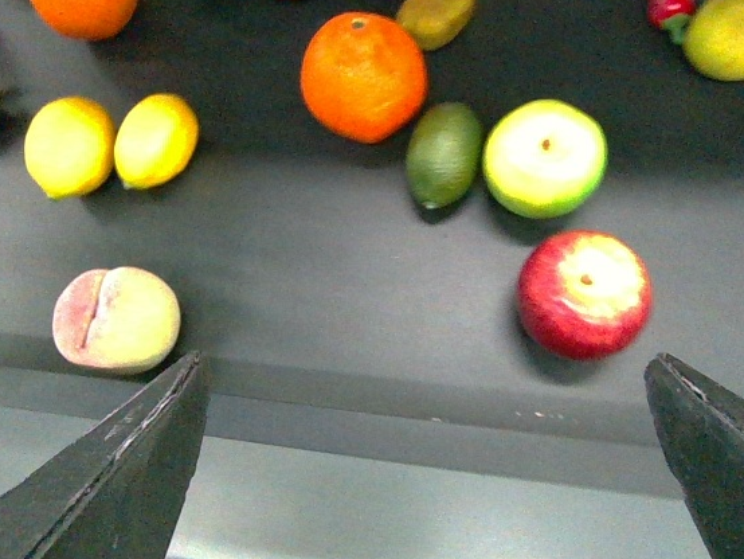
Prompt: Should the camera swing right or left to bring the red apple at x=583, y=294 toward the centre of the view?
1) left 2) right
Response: 2

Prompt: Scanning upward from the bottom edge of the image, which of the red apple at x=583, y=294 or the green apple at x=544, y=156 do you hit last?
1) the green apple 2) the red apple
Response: 1

